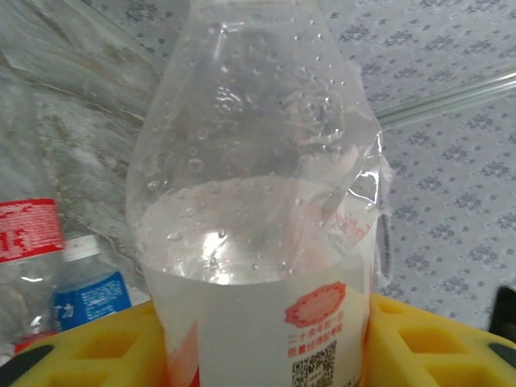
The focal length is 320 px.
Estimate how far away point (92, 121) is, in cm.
39.0
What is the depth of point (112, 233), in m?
0.382
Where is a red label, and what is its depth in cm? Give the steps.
Pixel: (29, 222)
Edges: (22, 201), (32, 255)
Size in pixels = sqrt((32 - 22)^2 + (255 - 201)^2) = 55 px
Actual size: about 4.4 cm
Depth = focal length * actual size / size in pixels = 320 * 4.4 / 55 = 25.6 cm
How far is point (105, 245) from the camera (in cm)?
37.0
